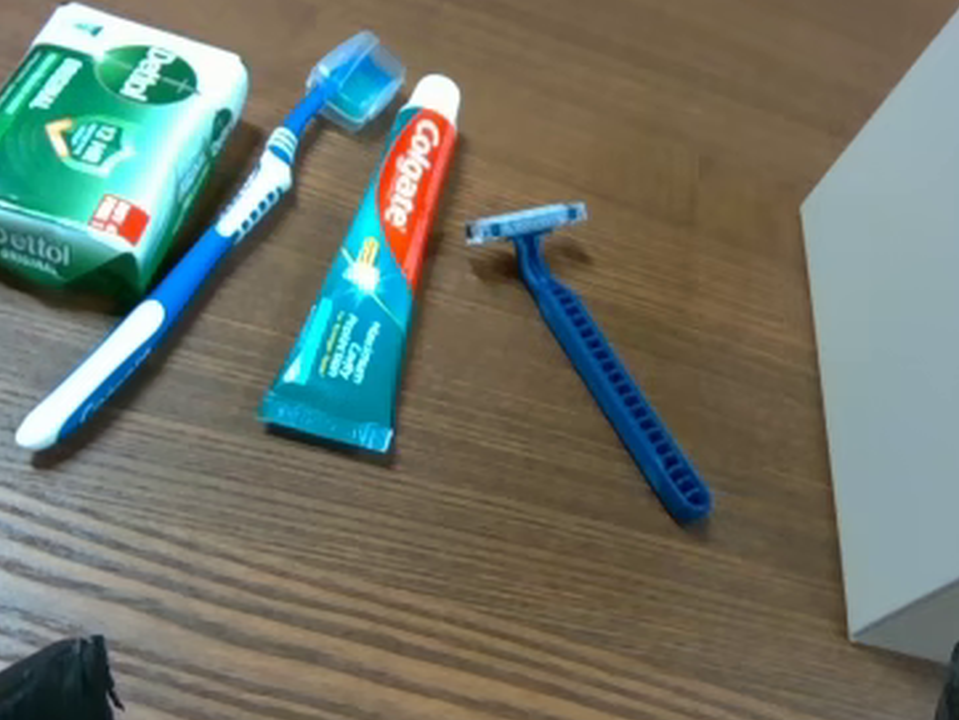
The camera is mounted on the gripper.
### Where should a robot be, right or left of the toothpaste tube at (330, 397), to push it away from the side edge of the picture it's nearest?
left

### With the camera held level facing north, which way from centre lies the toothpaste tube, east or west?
west

